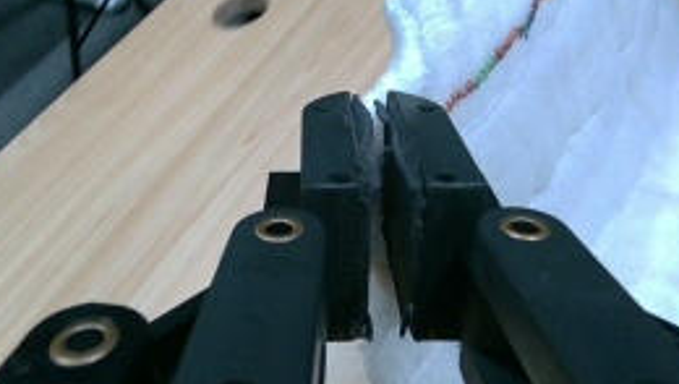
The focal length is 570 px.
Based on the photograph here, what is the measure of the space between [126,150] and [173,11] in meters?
0.16

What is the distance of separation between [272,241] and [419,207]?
2.3 centimetres

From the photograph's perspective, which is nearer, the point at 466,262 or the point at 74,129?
the point at 466,262

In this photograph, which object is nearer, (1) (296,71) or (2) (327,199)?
(2) (327,199)

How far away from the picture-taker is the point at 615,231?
265mm

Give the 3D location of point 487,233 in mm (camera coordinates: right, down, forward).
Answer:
(20, 5, 76)

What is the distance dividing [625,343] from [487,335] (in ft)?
0.08

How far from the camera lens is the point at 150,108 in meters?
0.41

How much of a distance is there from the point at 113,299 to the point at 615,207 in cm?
26.5

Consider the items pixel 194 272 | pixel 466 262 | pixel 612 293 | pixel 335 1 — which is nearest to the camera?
pixel 612 293

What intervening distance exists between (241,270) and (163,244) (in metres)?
0.28

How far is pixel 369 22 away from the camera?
42.5cm

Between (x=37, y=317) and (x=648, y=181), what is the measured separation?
333 millimetres

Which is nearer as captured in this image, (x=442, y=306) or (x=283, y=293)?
(x=283, y=293)

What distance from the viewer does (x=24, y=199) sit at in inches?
14.99

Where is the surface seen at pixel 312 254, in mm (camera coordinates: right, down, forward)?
(-3, 8, 73)

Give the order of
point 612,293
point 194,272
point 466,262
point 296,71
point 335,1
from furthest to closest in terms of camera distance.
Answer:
point 335,1
point 296,71
point 194,272
point 466,262
point 612,293

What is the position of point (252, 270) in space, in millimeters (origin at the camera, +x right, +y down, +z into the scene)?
(-11, 9, 69)

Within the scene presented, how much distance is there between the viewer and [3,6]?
6.496ft

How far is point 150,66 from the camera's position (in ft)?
1.46

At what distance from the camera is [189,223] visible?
0.34m

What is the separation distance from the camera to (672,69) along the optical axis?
29.7cm

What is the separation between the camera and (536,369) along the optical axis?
0.06 m
